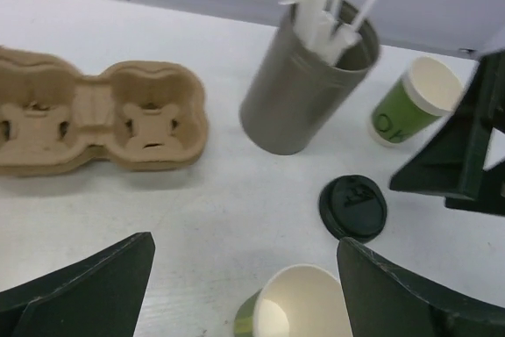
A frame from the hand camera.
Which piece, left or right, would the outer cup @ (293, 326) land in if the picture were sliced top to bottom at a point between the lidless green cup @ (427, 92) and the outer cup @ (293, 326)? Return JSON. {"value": "left"}
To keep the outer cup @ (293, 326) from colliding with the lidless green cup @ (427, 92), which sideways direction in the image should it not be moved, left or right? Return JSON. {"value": "right"}
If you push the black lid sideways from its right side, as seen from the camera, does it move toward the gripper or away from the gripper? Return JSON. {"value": "toward the gripper"}
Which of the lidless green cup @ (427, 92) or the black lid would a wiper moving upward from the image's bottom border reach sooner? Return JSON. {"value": "the black lid"}
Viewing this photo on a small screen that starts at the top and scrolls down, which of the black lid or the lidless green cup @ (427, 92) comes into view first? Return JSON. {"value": "the lidless green cup"}
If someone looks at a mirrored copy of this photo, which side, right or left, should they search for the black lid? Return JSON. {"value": "left"}
